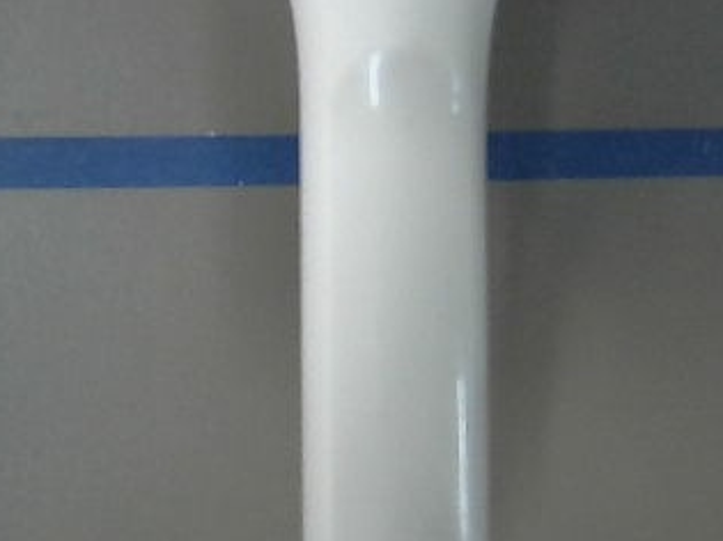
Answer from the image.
Question: hey which is further back, the surface at (95, 83) or the surface at (350, 276)
Answer: The surface at (95, 83).

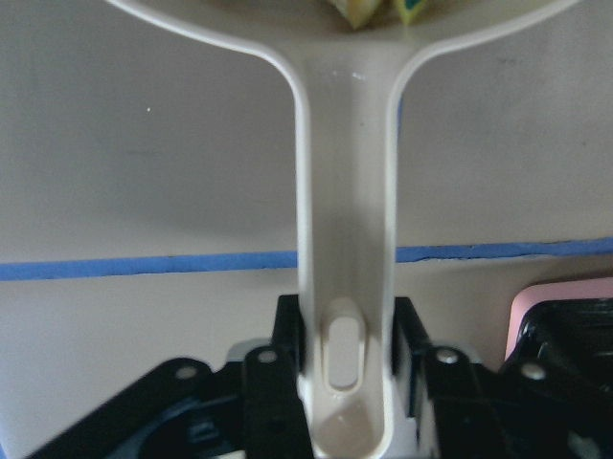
Question: hey which is further back, the surface at (412, 48) or the surface at (127, 360)
Answer: The surface at (127, 360).

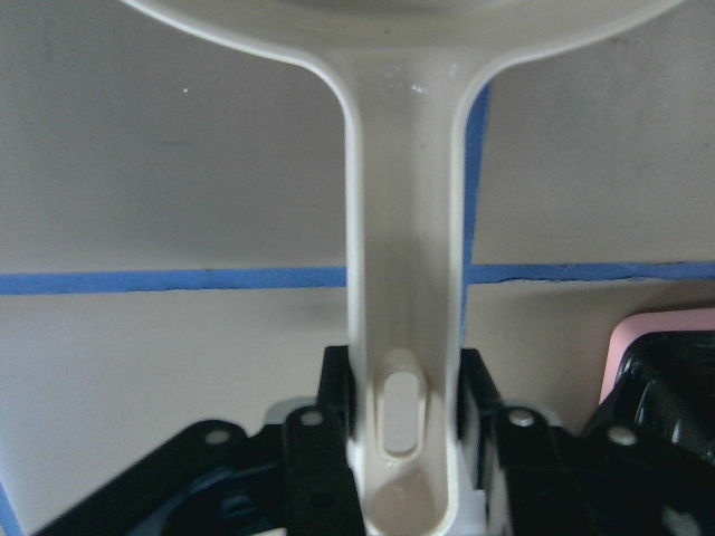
Question: hey which is further back, the surface at (350, 303) or the surface at (669, 251)
Answer: The surface at (669, 251).

